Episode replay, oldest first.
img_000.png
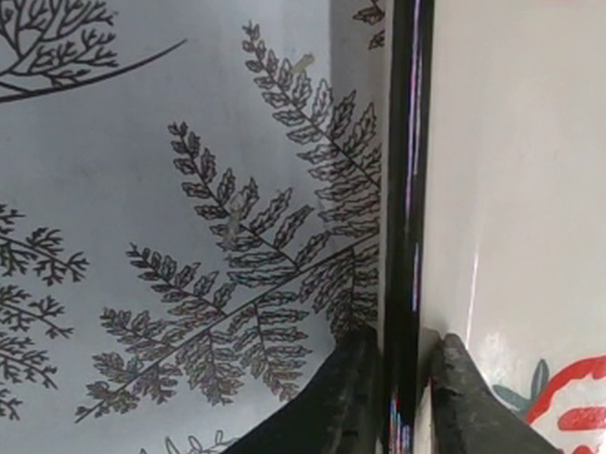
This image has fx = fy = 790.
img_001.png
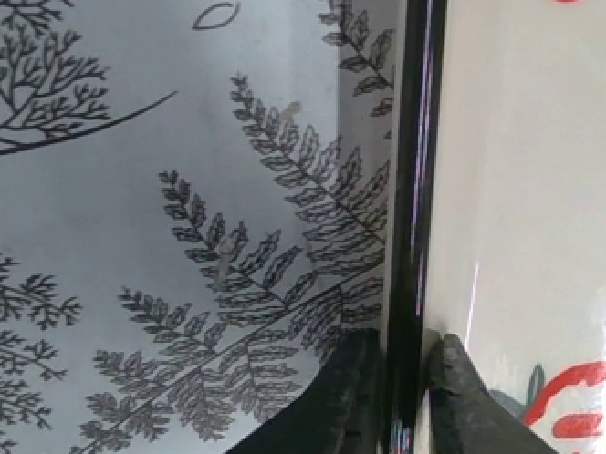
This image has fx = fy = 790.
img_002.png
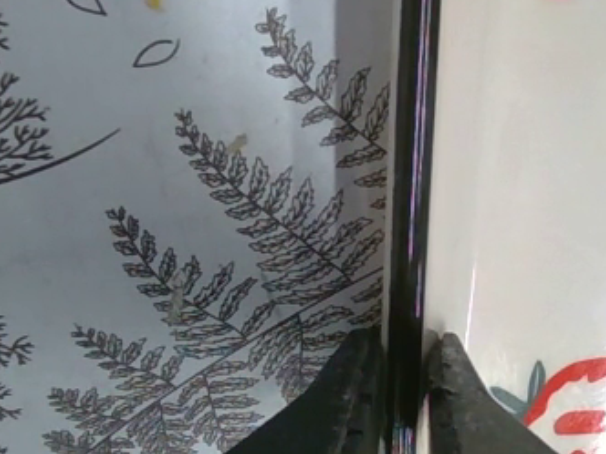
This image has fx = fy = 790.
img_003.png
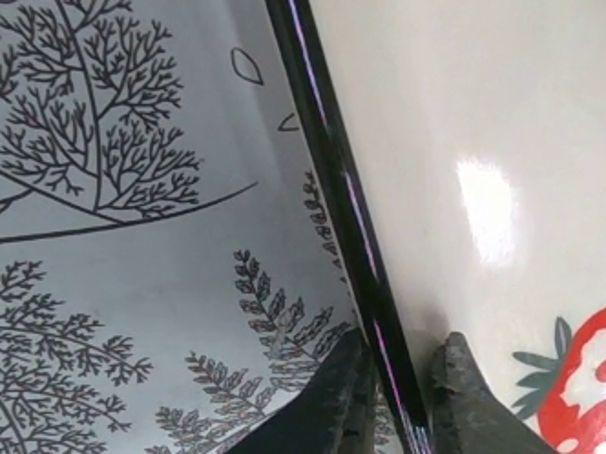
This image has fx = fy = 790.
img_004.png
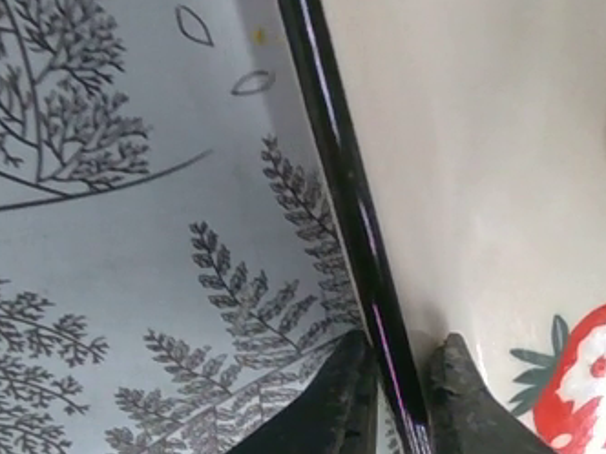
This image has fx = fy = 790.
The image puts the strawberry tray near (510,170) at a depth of 0.14 m.
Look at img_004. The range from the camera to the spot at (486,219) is 0.15 m.
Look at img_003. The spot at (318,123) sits 0.13 m from the camera.
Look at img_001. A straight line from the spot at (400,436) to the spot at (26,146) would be 0.09 m long.
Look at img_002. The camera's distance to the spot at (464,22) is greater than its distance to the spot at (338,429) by 0.03 m.
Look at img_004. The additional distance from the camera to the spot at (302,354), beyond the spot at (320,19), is 0.03 m.
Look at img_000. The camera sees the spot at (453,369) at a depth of 0.12 m.
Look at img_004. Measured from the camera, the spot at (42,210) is 0.12 m away.
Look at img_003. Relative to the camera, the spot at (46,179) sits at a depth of 0.12 m.
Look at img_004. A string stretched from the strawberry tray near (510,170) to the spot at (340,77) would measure 0.04 m.
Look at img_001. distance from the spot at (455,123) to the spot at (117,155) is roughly 0.06 m
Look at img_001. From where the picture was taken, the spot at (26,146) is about 0.11 m away.
